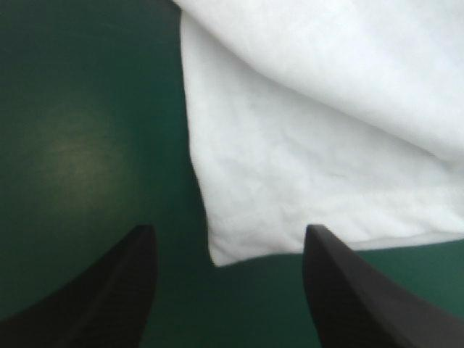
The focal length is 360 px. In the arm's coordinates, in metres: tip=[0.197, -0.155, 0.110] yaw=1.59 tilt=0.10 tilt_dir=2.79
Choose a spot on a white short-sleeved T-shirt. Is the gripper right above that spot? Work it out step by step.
White short-sleeved T-shirt: at (312, 145)
Where the gripper would land: (230, 215)
Error right in the picture ≈ 0.034 m
Error up in the picture ≈ 0.028 m
Picture right, in the arm's axes = (cos(yaw), sin(yaw)) = (cos(1.59), sin(1.59)) = (-0.019, 1.000)
Picture up, in the arm's axes = (-sin(yaw), cos(yaw)) = (-1.000, -0.019)
Move = error right · picture right + error up · picture up = 0.034 · (-0.019, 1.000) + 0.028 · (-1.000, -0.019) = (-0.029, 0.033) m
Goal = tip + move = (0.197, -0.155) + (-0.029, 0.033) = (0.168, -0.122) m
Distance to move = √((-0.029)² + 0.033²) = 0.044 m
Lined up (within 0.02 m)? 0.044 ≥ 0.02, so no
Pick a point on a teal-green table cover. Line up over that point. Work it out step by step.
Teal-green table cover: at (80, 145)
Where the gripper would land: (230, 215)
Error right in the picture ≈ -0.056 m
Error up in the picture ≈ 0.031 m
Picture right, in the arm's axes = (cos(yaw), sin(yaw)) = (cos(1.59), sin(1.59)) = (-0.019, 1.000)
Picture up, in the arm's axes = (-sin(yaw), cos(yaw)) = (-1.000, -0.019)
Move = error right · picture right + error up · picture up = -0.056 · (-0.019, 1.000) + 0.031 · (-1.000, -0.019) = (-0.030, -0.057) m
Goal = tip + move = (0.197, -0.155) + (-0.030, -0.057) = (0.167, -0.212) m
Distance to move = √((-0.030)² + (-0.057)²) = 0.064 m
Already lined up (within 0.02 m)? 0.064 ≥ 0.02, so no
